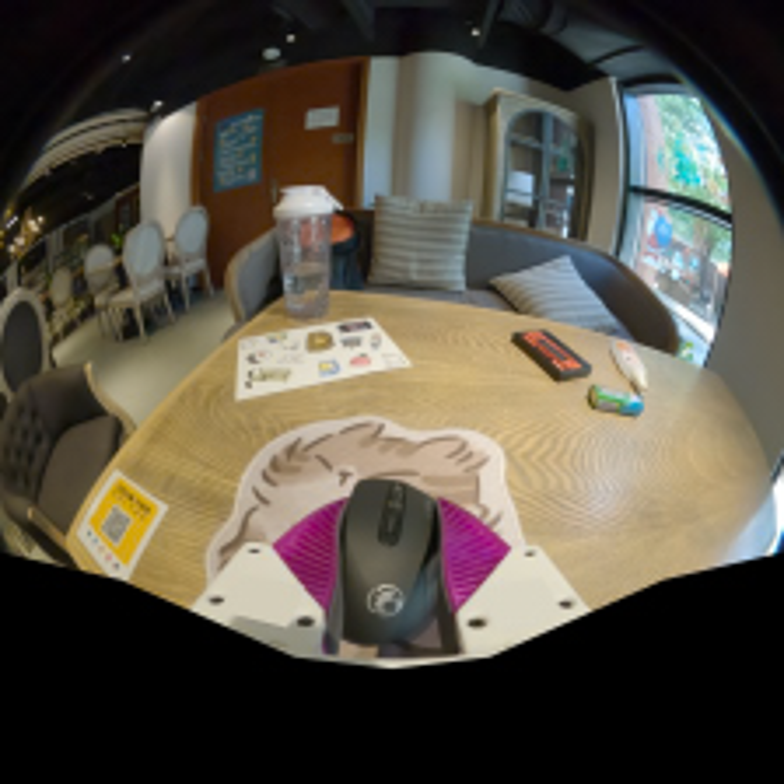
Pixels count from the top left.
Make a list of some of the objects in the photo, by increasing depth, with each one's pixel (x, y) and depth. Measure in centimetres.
cartoon mouse pad: [302, 470]; 25.4 cm
green battery: [600, 397]; 33.3 cm
clear plastic water bottle: [302, 218]; 38.5 cm
sticker sheet: [330, 351]; 41.8 cm
black and red box: [544, 348]; 42.6 cm
striped cushion: [554, 292]; 110.4 cm
striped cushion: [418, 243]; 121.1 cm
gray sofa: [491, 250]; 124.6 cm
white chair: [187, 260]; 227.4 cm

